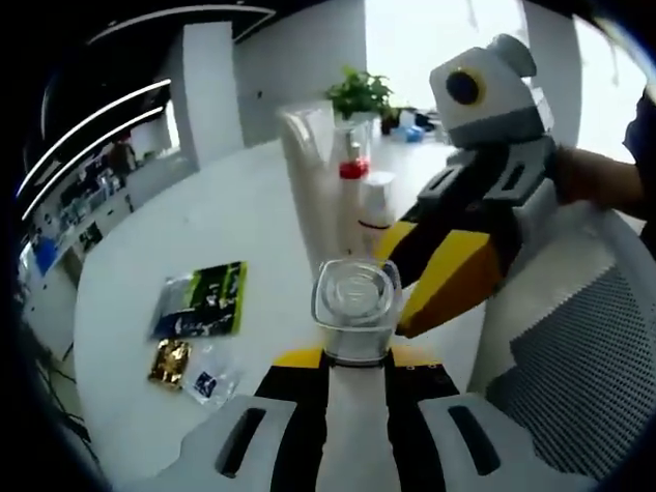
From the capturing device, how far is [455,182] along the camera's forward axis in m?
0.109

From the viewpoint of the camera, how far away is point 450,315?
2.77 inches

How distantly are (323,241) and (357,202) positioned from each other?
47 mm

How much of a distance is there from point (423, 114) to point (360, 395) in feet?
4.725

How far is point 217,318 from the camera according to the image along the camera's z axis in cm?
22.2

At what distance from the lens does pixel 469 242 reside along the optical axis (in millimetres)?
68

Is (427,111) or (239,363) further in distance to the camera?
(427,111)

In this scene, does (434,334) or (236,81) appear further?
(236,81)

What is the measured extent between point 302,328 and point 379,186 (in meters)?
0.150

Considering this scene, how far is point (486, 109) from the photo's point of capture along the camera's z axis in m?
0.084

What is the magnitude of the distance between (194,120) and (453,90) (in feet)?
8.791

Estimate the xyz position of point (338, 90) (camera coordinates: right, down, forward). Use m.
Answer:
(0.031, -0.748, 0.866)

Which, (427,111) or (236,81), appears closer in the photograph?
(427,111)

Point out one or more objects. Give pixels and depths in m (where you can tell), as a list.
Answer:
- potted plant (359, 95): 0.840 m
- white table (234, 214): 0.429 m
- grey mesh chair (576, 349)
- clear cap (354, 297)

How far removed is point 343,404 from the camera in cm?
14.1

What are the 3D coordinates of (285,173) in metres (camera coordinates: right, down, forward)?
(-0.124, -0.206, 0.597)

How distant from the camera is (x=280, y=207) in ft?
1.379

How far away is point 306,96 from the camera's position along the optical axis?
226.7 centimetres
